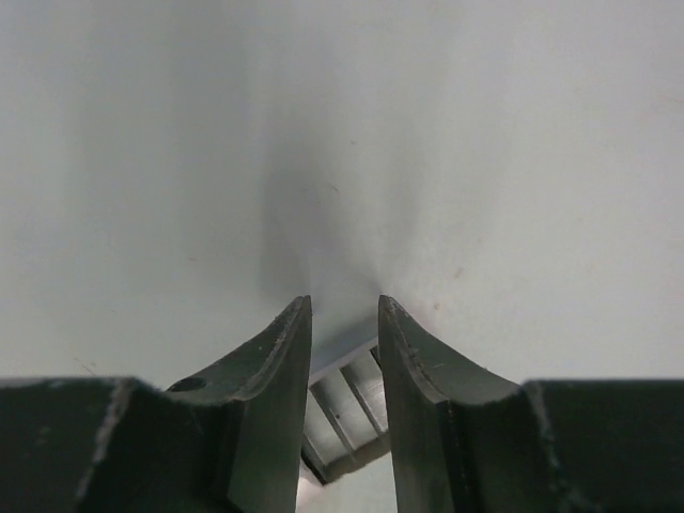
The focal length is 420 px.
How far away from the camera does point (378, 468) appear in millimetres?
165

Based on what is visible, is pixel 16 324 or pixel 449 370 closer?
pixel 449 370

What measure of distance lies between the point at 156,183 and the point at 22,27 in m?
0.061

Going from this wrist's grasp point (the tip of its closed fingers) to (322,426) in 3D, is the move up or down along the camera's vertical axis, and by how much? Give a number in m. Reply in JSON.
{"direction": "down", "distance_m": 0.047}

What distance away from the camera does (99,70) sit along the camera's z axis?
133 mm

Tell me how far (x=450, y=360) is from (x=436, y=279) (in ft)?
0.231

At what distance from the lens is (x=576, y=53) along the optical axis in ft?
0.492

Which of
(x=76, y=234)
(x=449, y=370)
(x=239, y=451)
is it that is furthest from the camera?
(x=76, y=234)

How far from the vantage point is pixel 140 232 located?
142 millimetres

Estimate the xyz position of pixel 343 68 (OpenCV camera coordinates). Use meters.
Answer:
(-0.001, -0.065, 0.142)

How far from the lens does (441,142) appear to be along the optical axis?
14.9 cm

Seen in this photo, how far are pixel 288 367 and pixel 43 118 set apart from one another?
11.8 centimetres

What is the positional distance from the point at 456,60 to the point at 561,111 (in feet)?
0.144

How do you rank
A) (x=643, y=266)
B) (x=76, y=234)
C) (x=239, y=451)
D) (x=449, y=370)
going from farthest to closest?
1. (x=643, y=266)
2. (x=76, y=234)
3. (x=449, y=370)
4. (x=239, y=451)

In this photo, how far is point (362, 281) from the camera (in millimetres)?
153

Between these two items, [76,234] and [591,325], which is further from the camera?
[591,325]

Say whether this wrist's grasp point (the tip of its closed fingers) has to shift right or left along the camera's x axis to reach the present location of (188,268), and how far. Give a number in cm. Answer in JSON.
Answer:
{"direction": "left", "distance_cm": 5.4}

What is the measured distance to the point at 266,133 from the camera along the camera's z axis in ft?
0.466

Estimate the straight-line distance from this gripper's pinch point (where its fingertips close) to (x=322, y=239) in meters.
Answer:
0.025

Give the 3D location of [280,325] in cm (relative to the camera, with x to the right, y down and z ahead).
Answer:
(-1.8, 1.8, 11.2)

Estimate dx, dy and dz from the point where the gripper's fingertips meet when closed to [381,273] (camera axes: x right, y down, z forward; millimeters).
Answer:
(14, -12, 4)

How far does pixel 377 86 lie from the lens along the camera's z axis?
0.144 meters

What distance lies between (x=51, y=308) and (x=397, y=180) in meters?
0.128

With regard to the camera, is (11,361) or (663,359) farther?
(663,359)

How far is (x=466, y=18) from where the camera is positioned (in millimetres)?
144

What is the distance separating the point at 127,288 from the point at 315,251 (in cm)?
6.6

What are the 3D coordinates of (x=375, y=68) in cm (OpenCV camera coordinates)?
(1.0, -6.5, 14.3)
